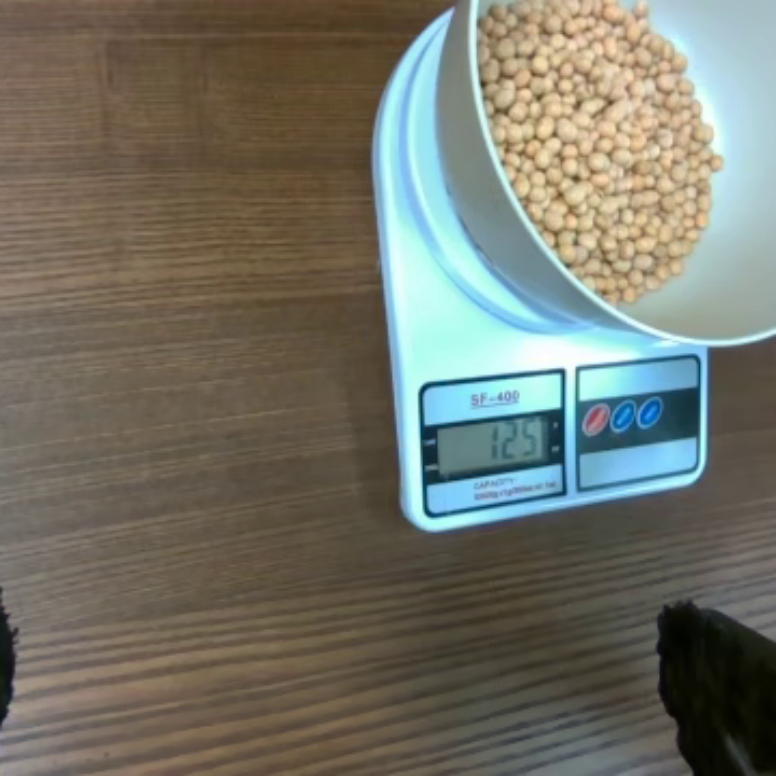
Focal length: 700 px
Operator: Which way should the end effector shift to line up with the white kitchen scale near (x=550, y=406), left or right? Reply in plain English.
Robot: Right, as far as I can tell.
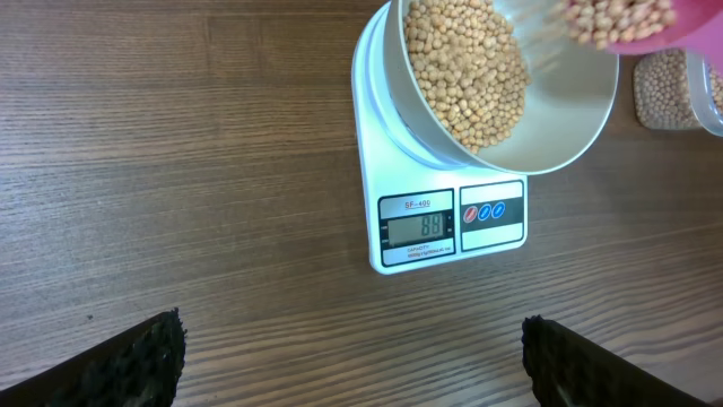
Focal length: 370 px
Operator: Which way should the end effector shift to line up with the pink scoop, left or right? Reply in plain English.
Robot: Right, as far as I can tell.
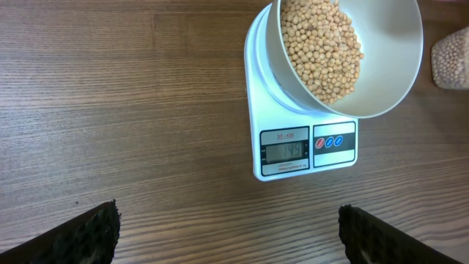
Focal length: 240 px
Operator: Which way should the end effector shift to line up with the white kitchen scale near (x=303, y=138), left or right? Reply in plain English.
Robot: Right, as far as I can tell.
